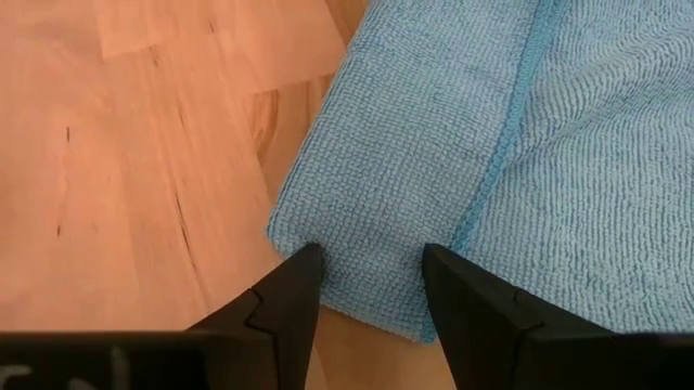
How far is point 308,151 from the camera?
11.1 centimetres

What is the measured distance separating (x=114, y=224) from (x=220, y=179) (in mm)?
37

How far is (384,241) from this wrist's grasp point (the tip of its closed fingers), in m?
0.006

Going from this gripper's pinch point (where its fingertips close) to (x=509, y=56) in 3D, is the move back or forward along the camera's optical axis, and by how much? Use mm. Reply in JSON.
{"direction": "forward", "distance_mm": 23}

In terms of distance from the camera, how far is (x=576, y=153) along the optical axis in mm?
127

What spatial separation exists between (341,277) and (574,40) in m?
0.13

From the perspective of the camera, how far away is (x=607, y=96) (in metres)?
0.13

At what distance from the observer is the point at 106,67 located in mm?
134

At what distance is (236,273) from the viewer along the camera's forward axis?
11.2 centimetres

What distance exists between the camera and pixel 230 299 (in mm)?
109

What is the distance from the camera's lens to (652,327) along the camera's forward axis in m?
0.11

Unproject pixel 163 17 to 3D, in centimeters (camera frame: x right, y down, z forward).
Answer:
(-7.5, -7.4, 14.3)

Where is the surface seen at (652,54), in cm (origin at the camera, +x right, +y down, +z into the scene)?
(11.5, -5.4, 13.1)

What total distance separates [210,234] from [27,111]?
0.275 ft

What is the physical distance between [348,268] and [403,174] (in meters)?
0.03

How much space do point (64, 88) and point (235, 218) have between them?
0.08 meters

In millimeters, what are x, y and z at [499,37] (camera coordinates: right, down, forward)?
(59, -62, 134)

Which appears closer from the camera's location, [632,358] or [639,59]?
[632,358]

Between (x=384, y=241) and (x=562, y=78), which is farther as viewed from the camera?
(x=562, y=78)

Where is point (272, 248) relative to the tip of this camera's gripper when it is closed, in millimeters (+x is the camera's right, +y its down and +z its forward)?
(-34, -2, 6)

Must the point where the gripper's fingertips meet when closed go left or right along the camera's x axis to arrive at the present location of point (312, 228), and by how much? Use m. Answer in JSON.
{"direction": "left", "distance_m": 0.020}

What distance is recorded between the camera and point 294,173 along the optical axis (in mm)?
109

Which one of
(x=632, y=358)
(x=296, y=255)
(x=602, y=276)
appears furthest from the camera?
(x=602, y=276)

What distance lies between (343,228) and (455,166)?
0.04 m

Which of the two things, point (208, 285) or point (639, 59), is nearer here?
point (208, 285)

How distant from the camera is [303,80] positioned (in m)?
0.14

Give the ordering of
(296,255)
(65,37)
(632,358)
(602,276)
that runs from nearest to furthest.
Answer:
(632,358) < (296,255) < (602,276) < (65,37)
